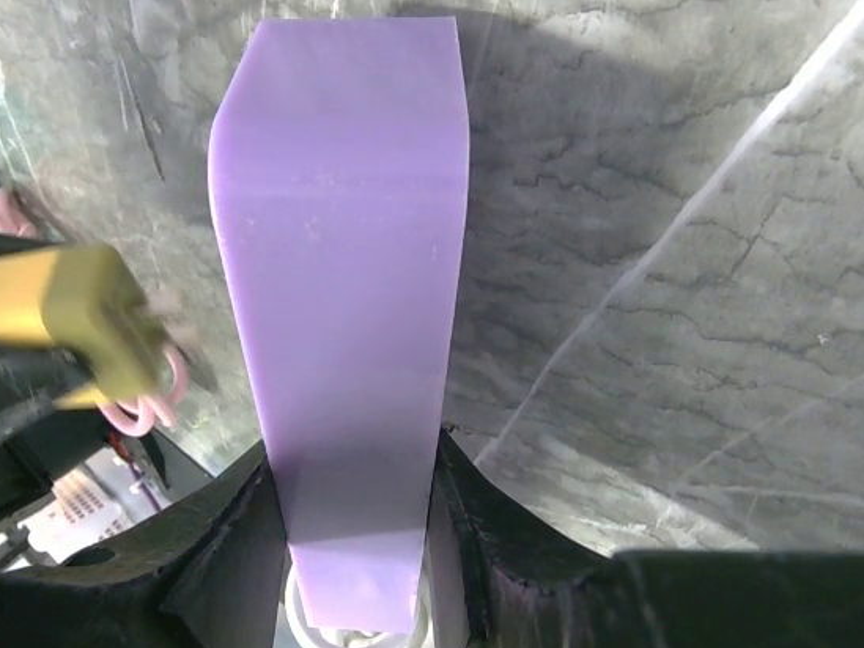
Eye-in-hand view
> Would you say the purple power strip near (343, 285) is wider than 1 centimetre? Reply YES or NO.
YES.
